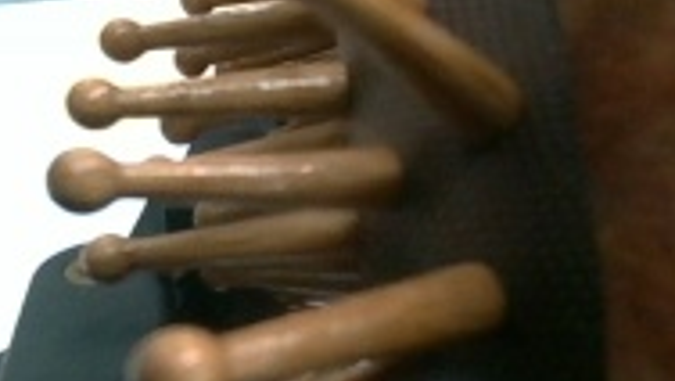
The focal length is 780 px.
> Where along the depth axis is the spot at pixel (335, 318), counting from the camera?
about 2.6 in
> Depth reading at the spot at pixel (457, 152)?
about 2.7 in
> Report the depth value at the spot at pixel (486, 113).
about 2.5 in
> Tell me the distance between the camera and the spot at pixel (396, 310).
about 2.6 in
